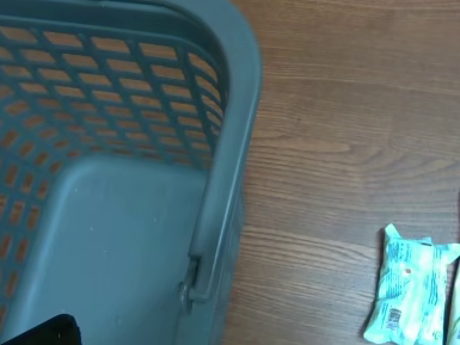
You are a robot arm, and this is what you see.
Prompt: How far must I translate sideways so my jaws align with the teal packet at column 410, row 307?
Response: right: 13.5 centimeters

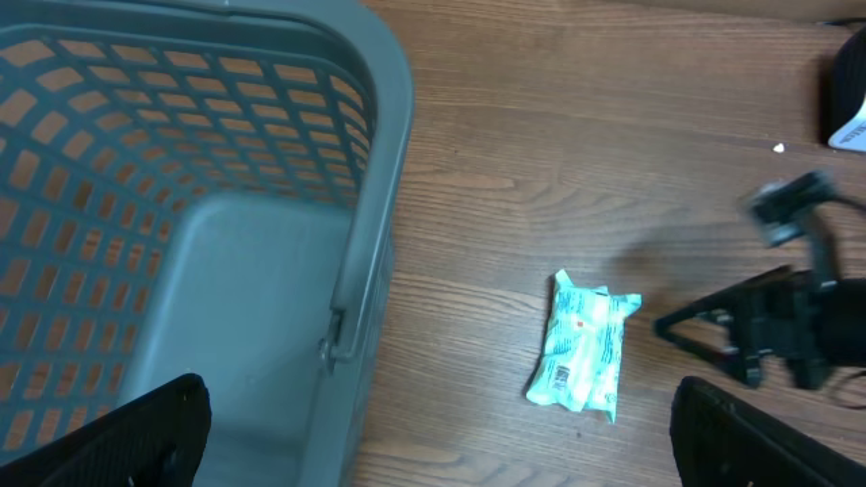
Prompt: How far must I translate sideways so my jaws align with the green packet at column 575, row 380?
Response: right: 12.8 centimeters

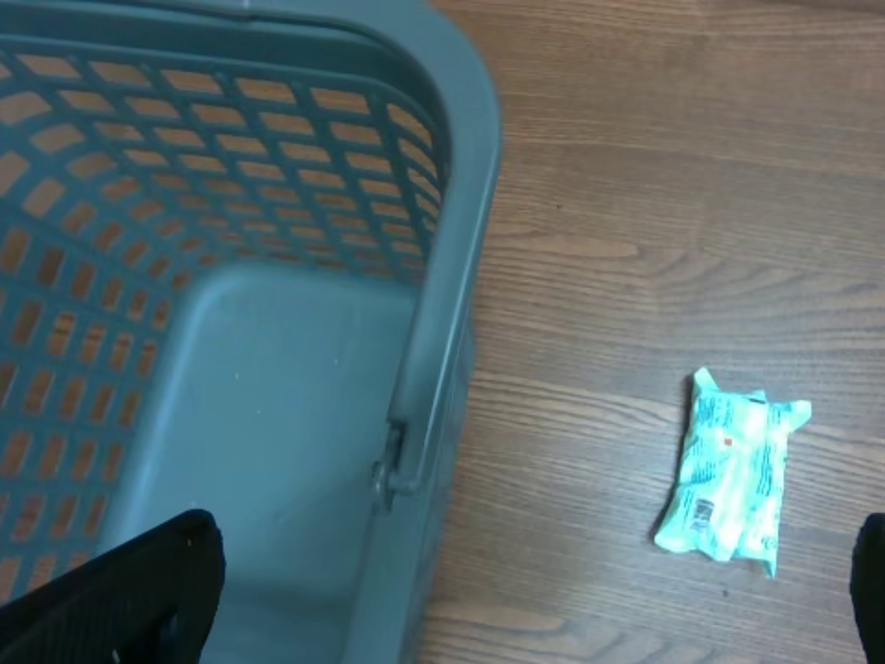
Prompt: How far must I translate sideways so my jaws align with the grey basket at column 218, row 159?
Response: left: 16.9 centimeters

